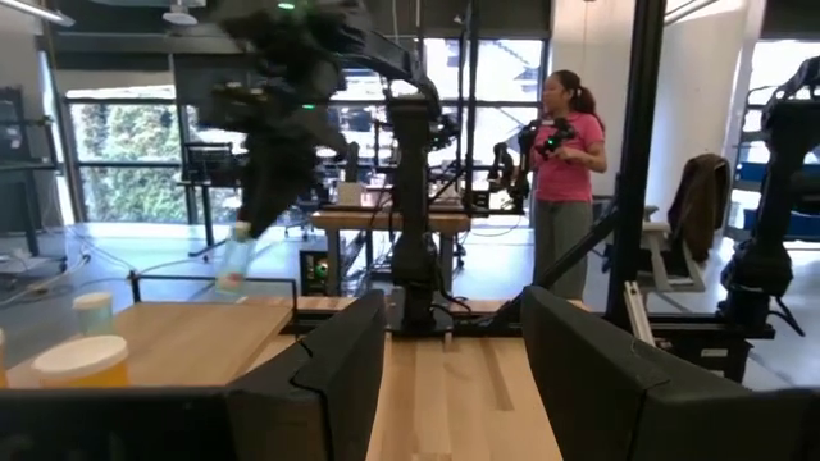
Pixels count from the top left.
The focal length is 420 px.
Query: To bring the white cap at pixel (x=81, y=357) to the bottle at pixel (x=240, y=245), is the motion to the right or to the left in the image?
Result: Right
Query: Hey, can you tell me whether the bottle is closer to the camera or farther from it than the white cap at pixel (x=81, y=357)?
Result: Farther
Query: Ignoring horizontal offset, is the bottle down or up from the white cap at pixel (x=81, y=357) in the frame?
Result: Up
